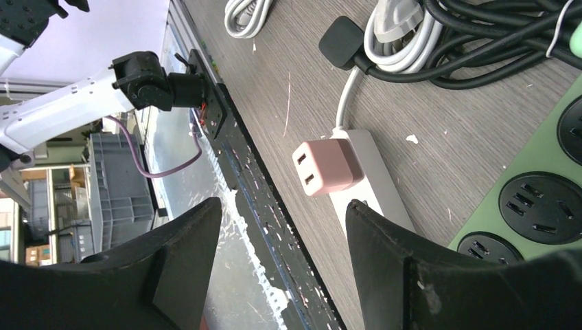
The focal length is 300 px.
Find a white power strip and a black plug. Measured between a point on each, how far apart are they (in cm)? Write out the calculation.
White power strip: pixel (375, 190), depth: about 24.2 cm
Black plug: pixel (342, 39), depth: about 24.5 cm
Difference across the image: about 12.8 cm
Depth difference = 24.5 - 24.2 = 0.3 cm
Total distance = sqrt(difference across the image^2 + depth difference^2) = sqrt(12.8^2 + 0.3^2) = 12.8 cm
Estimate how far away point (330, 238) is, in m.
0.330
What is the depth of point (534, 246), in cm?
14.9
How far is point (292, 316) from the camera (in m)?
0.396
